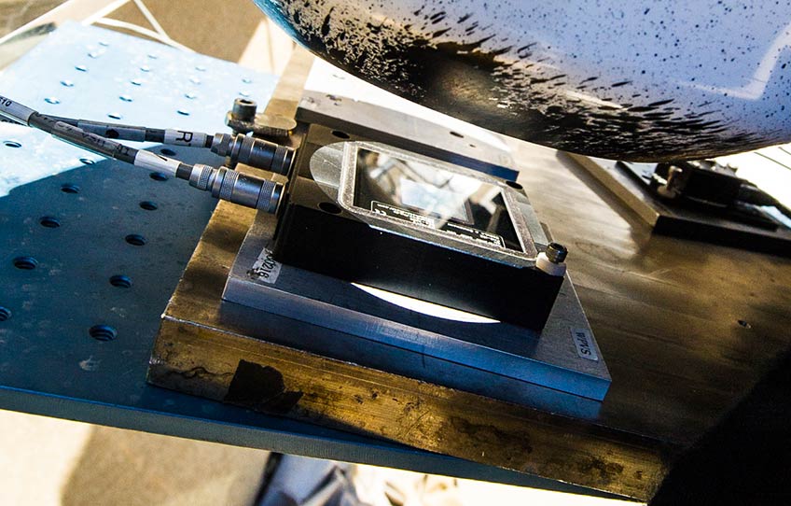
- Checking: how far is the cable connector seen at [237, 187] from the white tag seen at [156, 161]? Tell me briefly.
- About 4.5 cm, straight-line.
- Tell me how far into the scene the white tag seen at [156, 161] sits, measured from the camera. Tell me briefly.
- 54.2 cm or so.
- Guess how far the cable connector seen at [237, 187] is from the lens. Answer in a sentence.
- I'd say 52.5 cm.
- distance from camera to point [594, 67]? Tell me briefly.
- Close to 36.5 cm.
